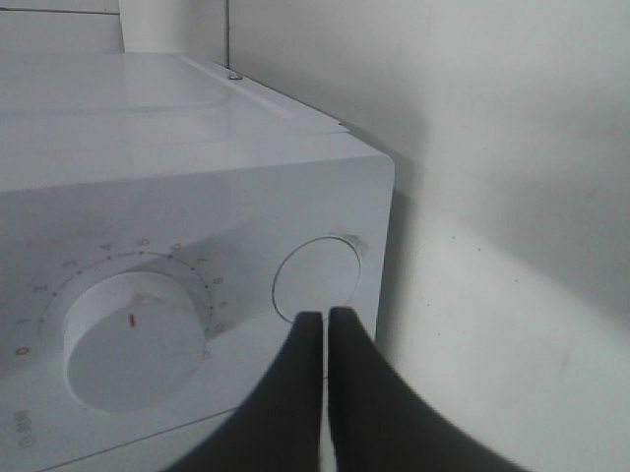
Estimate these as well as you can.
Prompt: How far should the jaws open to grab the round button seen at (317, 276)?
Response: 3.4 cm

